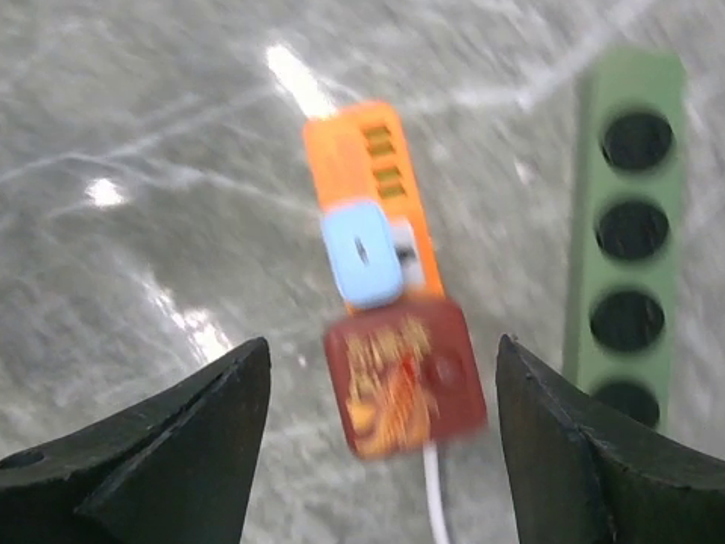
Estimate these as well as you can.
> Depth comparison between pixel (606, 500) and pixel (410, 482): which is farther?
pixel (410, 482)
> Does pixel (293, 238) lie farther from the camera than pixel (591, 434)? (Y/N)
Y
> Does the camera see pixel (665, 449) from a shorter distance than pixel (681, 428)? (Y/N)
Y
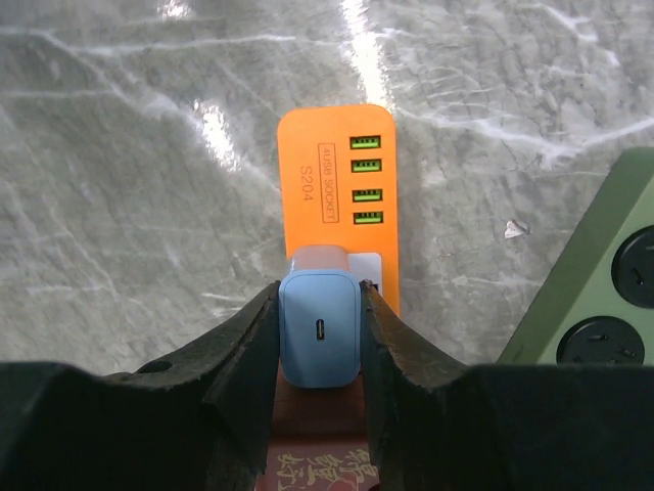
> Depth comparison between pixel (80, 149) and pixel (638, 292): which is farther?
pixel (80, 149)
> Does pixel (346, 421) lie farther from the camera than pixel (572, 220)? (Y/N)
N
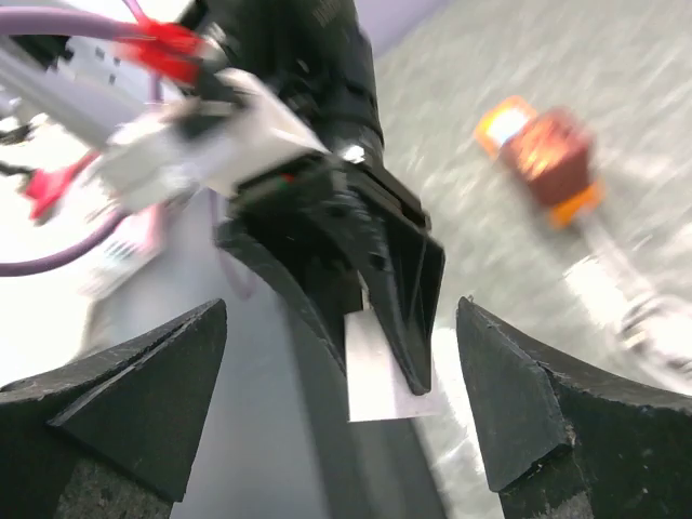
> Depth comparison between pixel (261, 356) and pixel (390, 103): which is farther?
pixel (390, 103)
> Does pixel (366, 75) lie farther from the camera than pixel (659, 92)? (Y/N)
N
